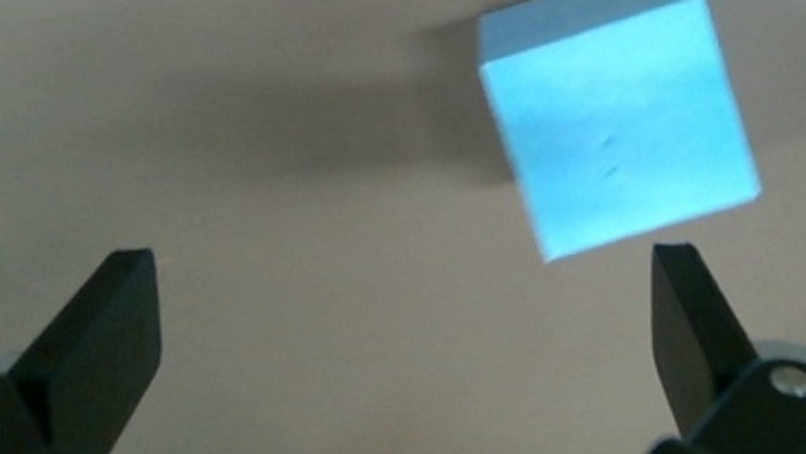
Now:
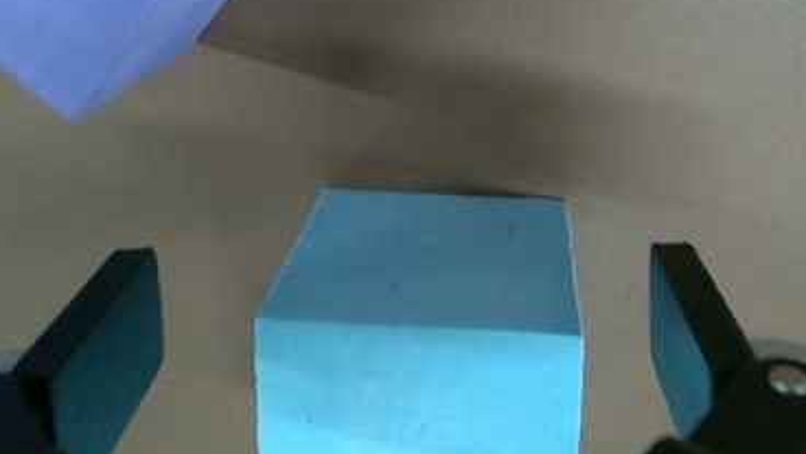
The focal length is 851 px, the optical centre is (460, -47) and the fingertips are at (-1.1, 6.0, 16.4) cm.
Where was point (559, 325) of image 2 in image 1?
out of view
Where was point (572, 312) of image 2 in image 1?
out of view
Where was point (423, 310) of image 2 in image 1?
[589, 27]
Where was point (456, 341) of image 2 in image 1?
[619, 30]
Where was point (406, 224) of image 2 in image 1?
[550, 7]
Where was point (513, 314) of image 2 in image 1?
[650, 3]
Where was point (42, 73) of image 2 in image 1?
out of view
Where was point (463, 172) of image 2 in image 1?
out of view
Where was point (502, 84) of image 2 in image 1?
out of view
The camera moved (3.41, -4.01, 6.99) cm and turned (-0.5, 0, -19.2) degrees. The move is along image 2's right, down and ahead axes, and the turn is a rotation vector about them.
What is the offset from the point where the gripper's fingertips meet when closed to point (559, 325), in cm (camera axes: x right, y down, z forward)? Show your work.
Match in image 1: out of view, so can't triangulate
Depth by eye ≈ 15.9 cm
Right of the camera = (x − centre x) × depth / focal length = (559 − 460) × 15.9 / 851 = 1.8 cm
Down from the camera = (y − centre y) × depth / focal length = (325 − (-47)) × 15.9 / 851 = 7.0 cm
From the fingertips = (right, down, depth) − fingertips = (1.8, 7.0, 15.9) − (-1.1, 6.0, 16.4) = (2.9, 1.0, -0.5) cm
Between the fingers? maybe
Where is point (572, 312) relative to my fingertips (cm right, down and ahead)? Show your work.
Match in image 1: out of view, so can't triangulate
Depth by eye ≈ 16.3 cm
Right of the camera = (x − centre x) × depth / focal length = (572 − 460) × 16.3 / 851 = 2.1 cm
Down from the camera = (y − centre y) × depth / focal length = (312 − (-47)) × 16.3 / 851 = 6.9 cm
From the fingertips = (right, down, depth) − fingertips = (2.1, 6.9, 16.3) − (-1.1, 6.0, 16.4) = (3.2, 0.9, -0.1) cm
Between the fingers? maybe
